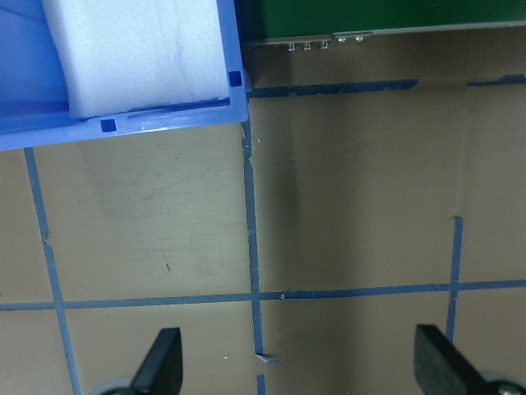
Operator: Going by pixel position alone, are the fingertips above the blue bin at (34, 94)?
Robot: no
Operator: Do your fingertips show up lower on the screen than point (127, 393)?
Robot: no
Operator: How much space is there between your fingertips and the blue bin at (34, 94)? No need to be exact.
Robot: approximately 31 cm
